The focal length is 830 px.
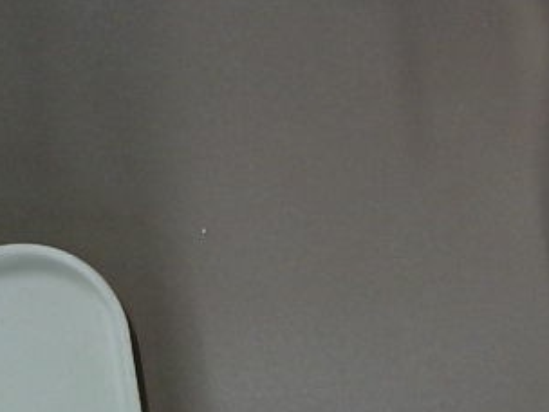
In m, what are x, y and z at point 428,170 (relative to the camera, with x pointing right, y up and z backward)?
(0.052, 0.012, -0.283)

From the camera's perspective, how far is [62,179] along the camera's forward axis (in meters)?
0.28

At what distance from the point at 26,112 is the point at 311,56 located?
98 millimetres

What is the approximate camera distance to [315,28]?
277mm

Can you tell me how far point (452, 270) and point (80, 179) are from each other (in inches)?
5.12

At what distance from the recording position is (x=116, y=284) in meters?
0.29

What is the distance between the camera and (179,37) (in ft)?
0.91

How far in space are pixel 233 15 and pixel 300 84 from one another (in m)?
0.03

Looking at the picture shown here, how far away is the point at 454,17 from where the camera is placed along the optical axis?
0.908ft

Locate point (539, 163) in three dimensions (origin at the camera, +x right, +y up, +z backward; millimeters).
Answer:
(89, 14, -282)

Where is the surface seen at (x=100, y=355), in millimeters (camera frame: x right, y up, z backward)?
(-60, -51, -289)

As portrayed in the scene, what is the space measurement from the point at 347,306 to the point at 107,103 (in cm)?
10.7

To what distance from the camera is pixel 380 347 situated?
0.949 ft

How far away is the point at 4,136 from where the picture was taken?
11.07 inches

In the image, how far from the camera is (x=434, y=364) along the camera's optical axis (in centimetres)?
29.0

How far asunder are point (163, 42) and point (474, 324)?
0.466ft

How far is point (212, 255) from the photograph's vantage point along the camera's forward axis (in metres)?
0.29
